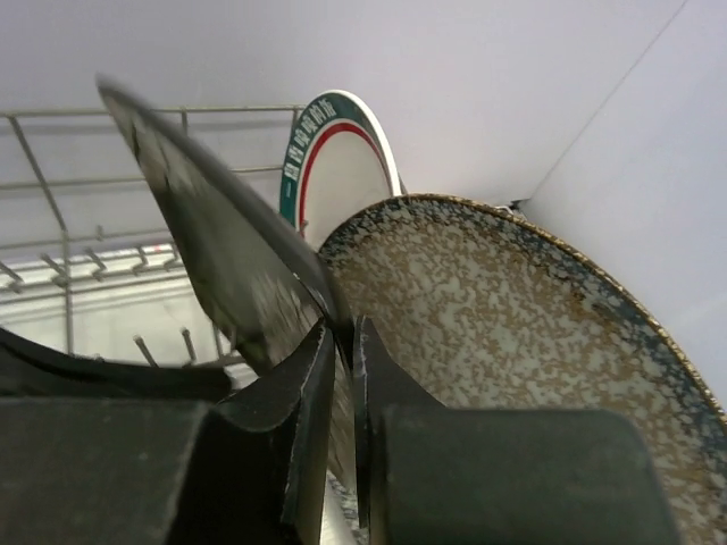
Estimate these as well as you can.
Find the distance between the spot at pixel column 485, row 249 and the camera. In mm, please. It's about 191 millimeters away.
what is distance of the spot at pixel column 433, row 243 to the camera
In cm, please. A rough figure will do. Depth: 21 centimeters.
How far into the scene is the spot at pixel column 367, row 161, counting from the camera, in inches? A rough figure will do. About 12 inches from the camera.
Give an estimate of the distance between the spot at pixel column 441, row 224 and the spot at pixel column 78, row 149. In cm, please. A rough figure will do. The distance is about 29 centimeters.
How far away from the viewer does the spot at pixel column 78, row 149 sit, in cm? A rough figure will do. About 34 centimeters.
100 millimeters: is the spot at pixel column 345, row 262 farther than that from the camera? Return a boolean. True
